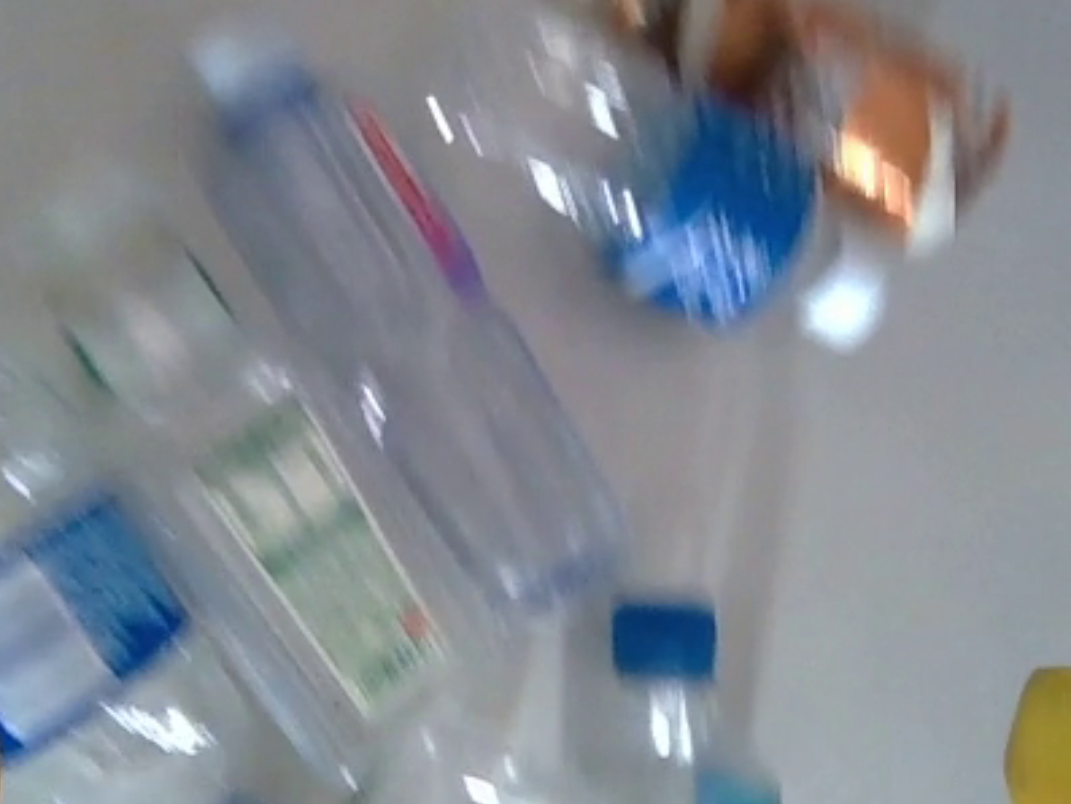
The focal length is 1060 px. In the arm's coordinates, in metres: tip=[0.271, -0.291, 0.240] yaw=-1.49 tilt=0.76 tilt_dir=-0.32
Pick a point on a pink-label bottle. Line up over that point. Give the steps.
Pink-label bottle: pixel (414, 322)
Spot straight below the gripper: (245, 645)
Error right in the image: about 0.040 m
Error up in the image: about 0.081 m
Image right, in the arm's axes = (cos(yaw), sin(yaw)) = (cos(-1.49), sin(-1.49)) = (0.081, -0.997)
Image up, in the arm's axes = (-sin(yaw), cos(yaw)) = (0.997, 0.081)
Move = error right * image right + error up * image up = 0.040 * (0.081, -0.997) + 0.081 * (0.997, 0.081) = (0.084, -0.033) m
Goal = tip + move = (0.271, -0.291) + (0.084, -0.033) = (0.355, -0.324) m
Length of the move = sqrt(0.084^2 + (-0.033)^2) = 0.090 m
Lined up before the move (within 0.02 m)? 0.090 >= 0.02, so no
